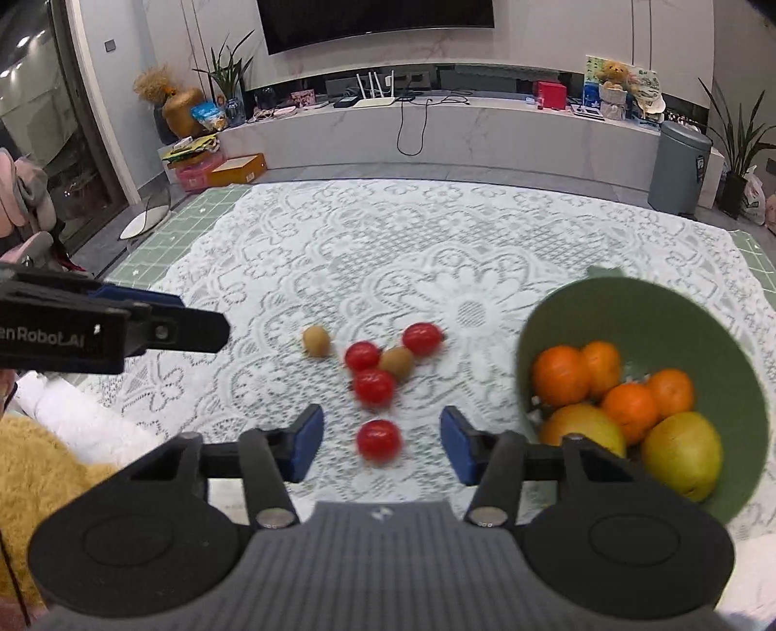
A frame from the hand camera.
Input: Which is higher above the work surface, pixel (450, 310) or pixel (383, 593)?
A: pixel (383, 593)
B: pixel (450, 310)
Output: A
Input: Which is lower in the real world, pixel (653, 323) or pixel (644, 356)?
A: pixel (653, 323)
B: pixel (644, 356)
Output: B
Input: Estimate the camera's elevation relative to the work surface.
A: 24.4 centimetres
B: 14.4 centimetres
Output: A
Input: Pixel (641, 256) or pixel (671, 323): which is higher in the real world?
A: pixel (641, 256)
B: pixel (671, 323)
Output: B
